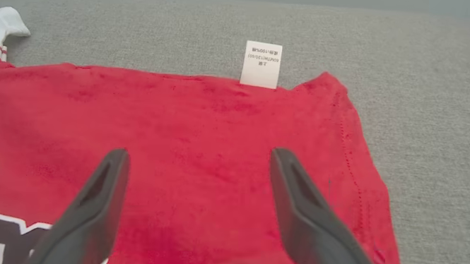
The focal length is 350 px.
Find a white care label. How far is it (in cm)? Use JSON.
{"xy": [263, 53], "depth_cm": 23.6}
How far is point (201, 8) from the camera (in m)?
0.358
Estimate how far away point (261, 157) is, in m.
0.199
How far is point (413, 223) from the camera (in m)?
0.179
